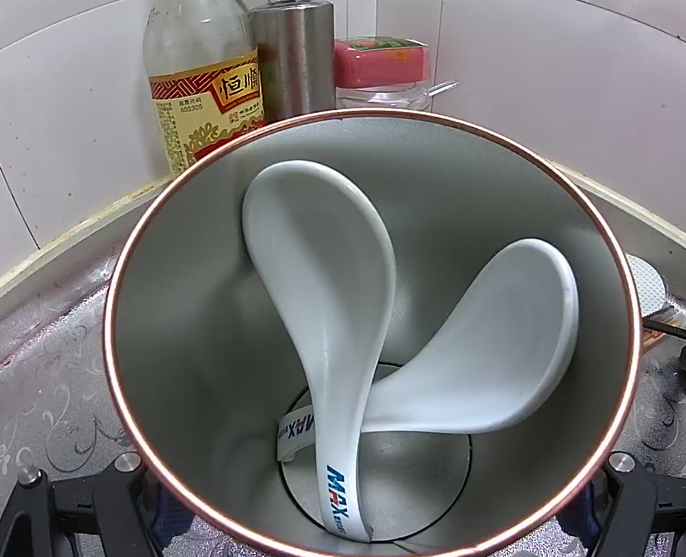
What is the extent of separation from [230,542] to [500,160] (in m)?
0.177

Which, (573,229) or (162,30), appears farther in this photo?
(162,30)

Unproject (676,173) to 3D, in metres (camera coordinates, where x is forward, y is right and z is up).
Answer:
(0.190, 0.238, 0.077)

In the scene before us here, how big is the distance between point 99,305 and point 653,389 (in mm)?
374

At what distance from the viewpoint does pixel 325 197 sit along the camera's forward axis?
0.082 metres

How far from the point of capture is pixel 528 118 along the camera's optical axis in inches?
10.37

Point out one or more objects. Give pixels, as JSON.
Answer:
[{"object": "red canister", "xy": [372, 553]}]

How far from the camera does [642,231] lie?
0.225 metres

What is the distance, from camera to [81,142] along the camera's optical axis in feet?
0.637

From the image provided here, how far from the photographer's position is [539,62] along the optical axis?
22.9 cm

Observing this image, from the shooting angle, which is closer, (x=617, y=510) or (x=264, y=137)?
(x=617, y=510)

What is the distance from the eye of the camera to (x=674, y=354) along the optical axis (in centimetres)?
19.1

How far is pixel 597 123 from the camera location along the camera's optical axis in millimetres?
222

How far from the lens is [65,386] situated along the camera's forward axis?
18.6 centimetres

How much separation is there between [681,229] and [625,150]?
7.7 centimetres

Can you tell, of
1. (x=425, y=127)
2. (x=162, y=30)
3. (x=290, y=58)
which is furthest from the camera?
(x=290, y=58)

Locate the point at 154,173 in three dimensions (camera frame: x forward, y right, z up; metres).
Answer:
(0.246, -0.137, 0.075)

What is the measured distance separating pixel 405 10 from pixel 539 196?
0.305 meters
